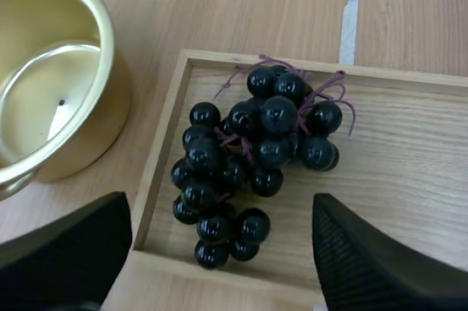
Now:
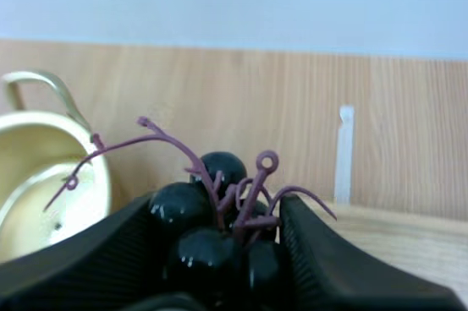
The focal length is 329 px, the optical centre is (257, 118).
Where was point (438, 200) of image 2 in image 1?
[441, 69]
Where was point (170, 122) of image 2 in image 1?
[173, 6]
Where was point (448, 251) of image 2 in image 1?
[449, 109]
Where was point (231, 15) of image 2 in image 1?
out of view
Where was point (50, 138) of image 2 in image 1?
[51, 6]
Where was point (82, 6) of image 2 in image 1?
out of view
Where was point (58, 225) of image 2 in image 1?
[62, 102]
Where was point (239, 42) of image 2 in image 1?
out of view
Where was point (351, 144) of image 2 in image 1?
[356, 21]
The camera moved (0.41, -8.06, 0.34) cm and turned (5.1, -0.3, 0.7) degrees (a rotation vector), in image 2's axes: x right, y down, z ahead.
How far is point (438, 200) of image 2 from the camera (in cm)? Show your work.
Match in image 1: (441, 69)
Lens distortion: small
Without the rotation = (441, 69) rotated by (-5.1, 0.3, -0.7) degrees = (441, 96)
Shift in y = 96 − 200 = -104 px
Pixels from centre = 96 − 118 = -22 px
Depth = (focal length × move down − pixels from centre × move ahead) / shift = (329 × (-8.06) − (-22) × 0.34) / (-104) = (-2651.74 − (-7.48)) / (-104) = -2644.26 / (-104) = 25.4 cm
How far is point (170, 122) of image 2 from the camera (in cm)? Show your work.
Match in image 1: (173, 6)
Lens distortion: small
Without the rotation = (173, 6) rotated by (-5.1, 0.3, -0.7) degrees = (176, 39)
Shift in y = 39 − 122 = -83 px
Pixels from centre = 39 − 118 = -79 px
Depth = (focal length × move down − pixels from centre × move ahead) / shift = (329 × (-8.06) − (-79) × 0.34) / (-83) = (-2651.74 − (-26.86)) / (-83) = -2624.88 / (-83) = 31.6 cm
